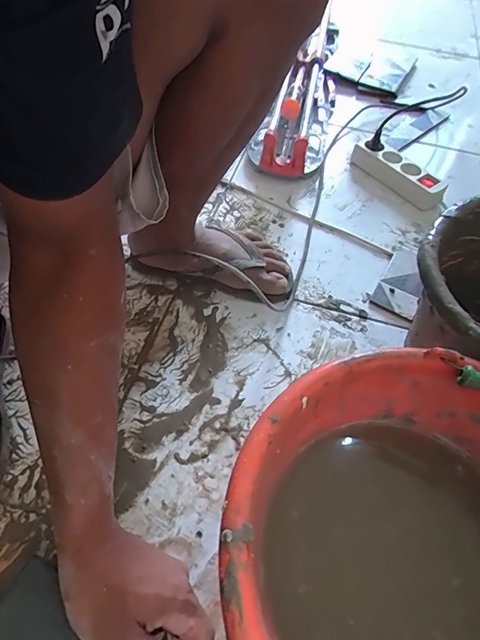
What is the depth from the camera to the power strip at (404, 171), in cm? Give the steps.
Edges: (354, 145), (441, 200)
Real size across the view ≈ 19.5 cm
Size in the image = sqrt((441 - 354)^2 + (200 - 145)^2) = 103 px
Focal length ≈ 390 px
Depth = focal length * real size / size in the image = 390 * 19.5 / 103 = 73.8 cm
